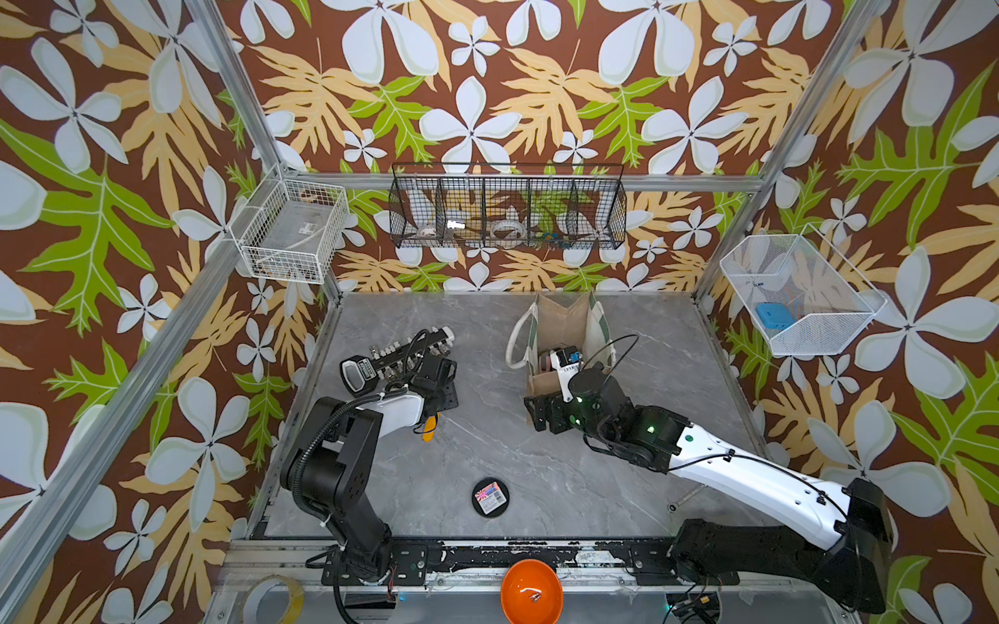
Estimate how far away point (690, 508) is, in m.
0.828
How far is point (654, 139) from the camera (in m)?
0.881
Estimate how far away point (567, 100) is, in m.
0.819
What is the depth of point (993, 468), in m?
0.508
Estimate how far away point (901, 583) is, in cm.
62.9
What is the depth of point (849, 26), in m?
0.709
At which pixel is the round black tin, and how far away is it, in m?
(490, 497), 0.820 m
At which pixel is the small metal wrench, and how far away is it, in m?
(672, 507), 0.822 m
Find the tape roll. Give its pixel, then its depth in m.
(295, 607), 0.676 m
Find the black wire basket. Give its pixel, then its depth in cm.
(457, 205), 100.4 cm
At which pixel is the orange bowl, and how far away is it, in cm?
(532, 591), 71.8 cm
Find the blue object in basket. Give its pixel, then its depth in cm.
(774, 316), 82.3 cm
